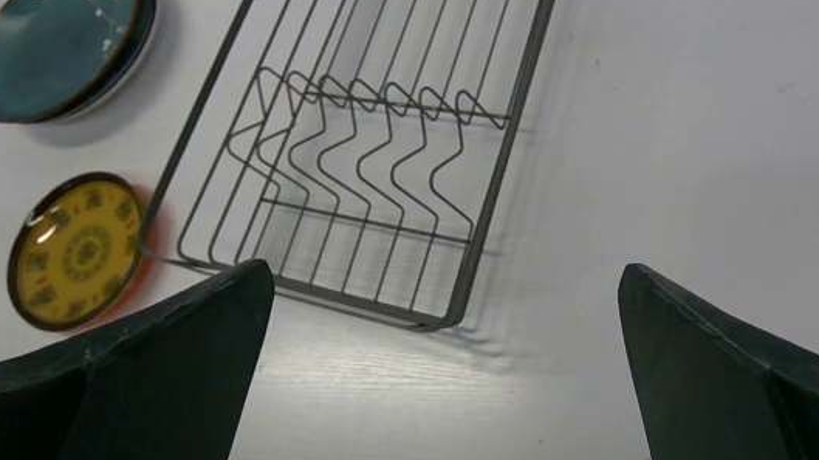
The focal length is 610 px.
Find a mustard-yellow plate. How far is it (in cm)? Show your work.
Position in the image: (75, 259)
Edge pixels: (18, 310), (136, 193)
Size in pixels = √((136 − 18)² + (310 − 193)²) = 166 px
True size ≈ 14.9 cm
Distance from the camera = focal length × true size / size in pixels = 610 × 14.9 / 166 = 54.8 cm
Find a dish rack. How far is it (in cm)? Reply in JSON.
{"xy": [339, 157], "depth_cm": 54.6}
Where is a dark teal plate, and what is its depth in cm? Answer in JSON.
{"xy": [54, 42], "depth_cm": 66.2}
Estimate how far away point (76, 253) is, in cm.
57.0
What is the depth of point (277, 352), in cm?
49.2
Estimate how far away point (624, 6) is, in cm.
53.2
